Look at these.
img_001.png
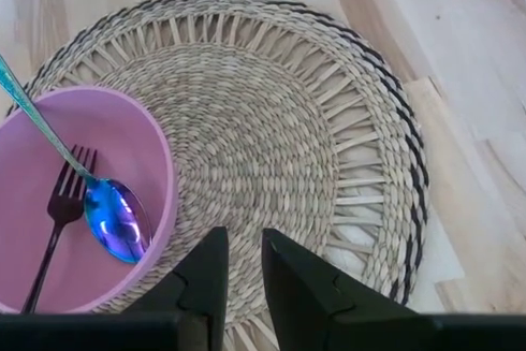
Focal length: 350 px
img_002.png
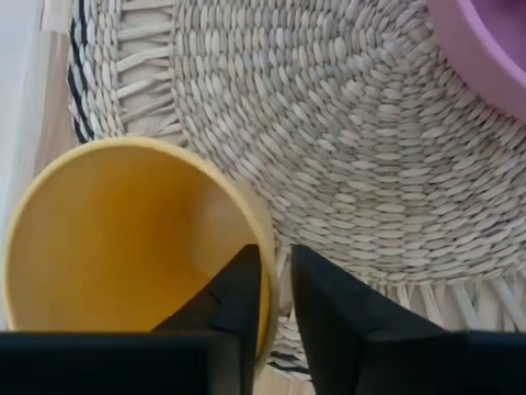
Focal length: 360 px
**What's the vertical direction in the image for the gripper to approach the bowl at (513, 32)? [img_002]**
Up.

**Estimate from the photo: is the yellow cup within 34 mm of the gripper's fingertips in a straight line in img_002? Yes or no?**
No.

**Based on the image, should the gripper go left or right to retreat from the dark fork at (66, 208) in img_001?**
Right.

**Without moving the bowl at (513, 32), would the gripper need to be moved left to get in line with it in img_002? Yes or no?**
No.

